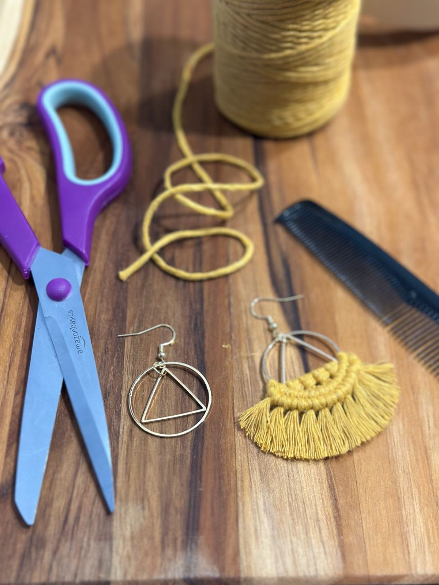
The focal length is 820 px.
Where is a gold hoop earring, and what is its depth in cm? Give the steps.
Position in the image: (162, 373)
Edges: (155, 325), (177, 435)
Span in the image = √((177 − 155)² + (435 − 325)²) = 112 px
Physical span ≈ 4.6 cm
Depth = focal length × physical span / span in the image = 820 × 4.6 / 112 = 33.7 cm
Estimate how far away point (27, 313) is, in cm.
33.8
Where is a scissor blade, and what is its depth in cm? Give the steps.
Position in the image: (38, 412)
Edges: (24, 520), (66, 248)
Span in the image = √((66 − 24)² + (520 − 248)²) = 275 px
Physical span ≈ 10.5 cm
Depth = focal length × physical span / span in the image = 820 × 10.5 / 275 = 31.3 cm
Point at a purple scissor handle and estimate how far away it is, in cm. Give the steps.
Position in the image: (72, 186)
Edges: (77, 80), (87, 265)
Span in the image = √((87 − 77)² + (265 − 80)²) = 185 px
Physical span ≈ 8.4 cm
Depth = focal length × physical span / span in the image = 820 × 8.4 / 185 = 37.2 cm
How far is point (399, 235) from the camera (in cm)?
38.8
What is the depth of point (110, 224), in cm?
37.2
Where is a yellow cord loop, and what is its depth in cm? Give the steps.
Position in the image: (196, 188)
Edges: (189, 279), (206, 44)
Span in the image = √((206 − 189)² + (279 − 44)²) = 236 px
Physical span ≈ 11.0 cm
Depth = focal length × physical span / span in the image = 820 × 11.0 / 236 = 38.2 cm
